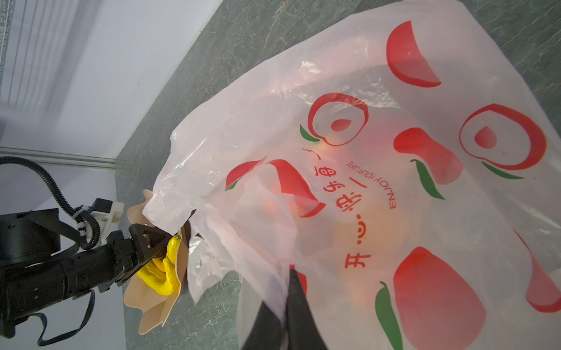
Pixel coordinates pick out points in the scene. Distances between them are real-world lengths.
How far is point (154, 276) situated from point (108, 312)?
36.7cm

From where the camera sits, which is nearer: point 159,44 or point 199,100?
point 199,100

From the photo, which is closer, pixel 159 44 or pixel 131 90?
pixel 159 44

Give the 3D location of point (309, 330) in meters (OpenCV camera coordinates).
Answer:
(0.008, 0.046, 0.060)

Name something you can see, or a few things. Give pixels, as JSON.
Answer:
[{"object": "plastic bag", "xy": [379, 99]}]

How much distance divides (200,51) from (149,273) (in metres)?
0.480

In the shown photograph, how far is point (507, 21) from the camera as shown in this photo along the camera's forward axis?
176 millimetres

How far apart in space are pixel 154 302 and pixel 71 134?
580mm

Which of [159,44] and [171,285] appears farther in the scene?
[159,44]

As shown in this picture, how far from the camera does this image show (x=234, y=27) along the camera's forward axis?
39.7cm

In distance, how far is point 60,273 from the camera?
0.274 m

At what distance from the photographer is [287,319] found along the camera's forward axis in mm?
68

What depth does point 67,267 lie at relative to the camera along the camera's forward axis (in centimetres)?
28.2

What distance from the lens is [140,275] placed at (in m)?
0.432

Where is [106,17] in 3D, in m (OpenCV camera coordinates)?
(-0.377, -0.303, 0.418)

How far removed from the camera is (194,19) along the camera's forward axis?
465 mm

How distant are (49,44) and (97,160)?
43.4 cm

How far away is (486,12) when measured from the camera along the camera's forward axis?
0.605 feet
